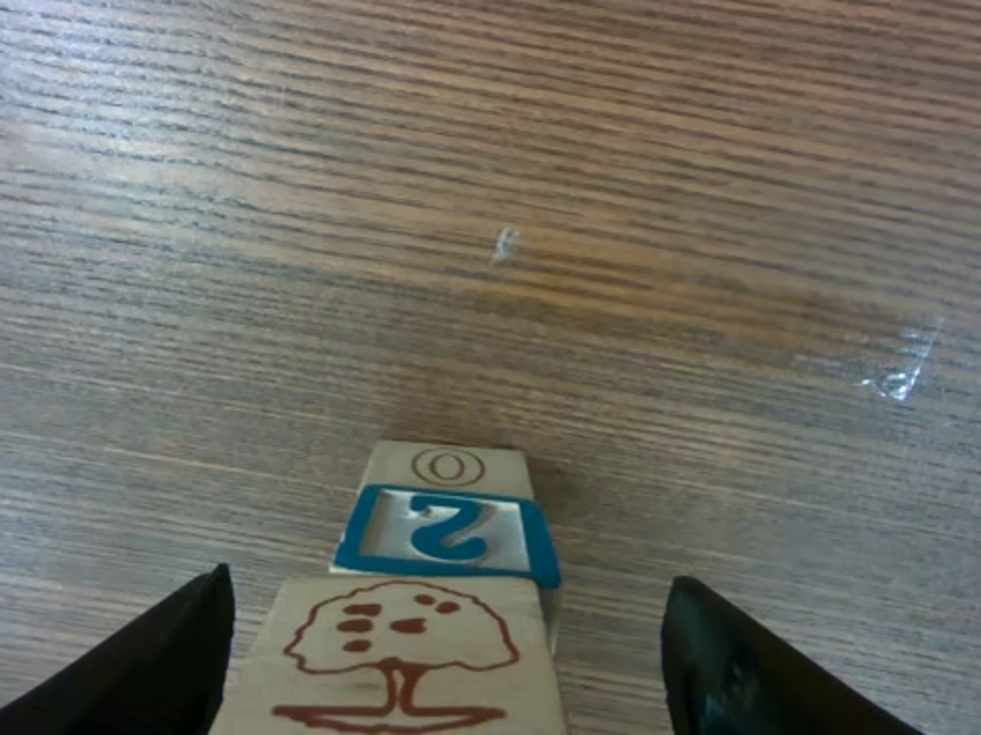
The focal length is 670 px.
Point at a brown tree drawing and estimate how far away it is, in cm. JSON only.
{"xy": [405, 629], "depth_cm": 7.0}
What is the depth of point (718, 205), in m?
0.13
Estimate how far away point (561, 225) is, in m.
0.13
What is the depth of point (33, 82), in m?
0.13
